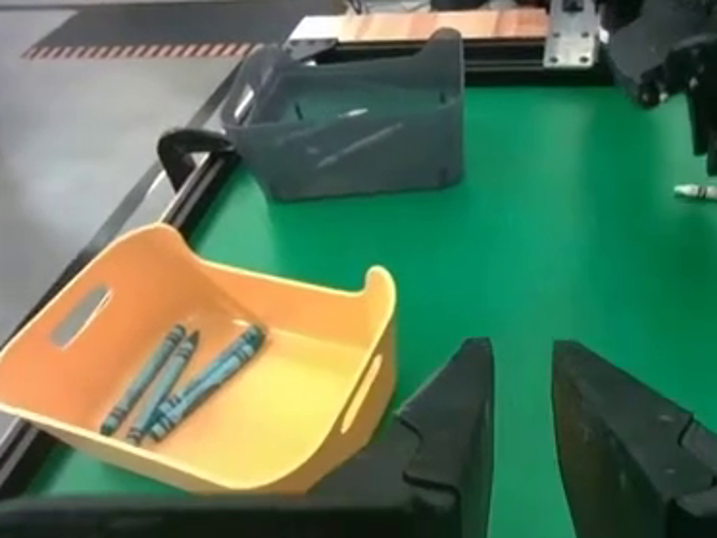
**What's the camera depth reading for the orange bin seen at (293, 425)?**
Around 39.3 centimeters.

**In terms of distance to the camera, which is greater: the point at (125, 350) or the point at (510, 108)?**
The point at (510, 108).

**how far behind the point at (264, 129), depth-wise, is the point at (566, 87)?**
Around 9.1 centimeters.

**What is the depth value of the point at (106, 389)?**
Around 43.1 centimeters.

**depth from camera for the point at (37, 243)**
Around 211.8 centimeters.

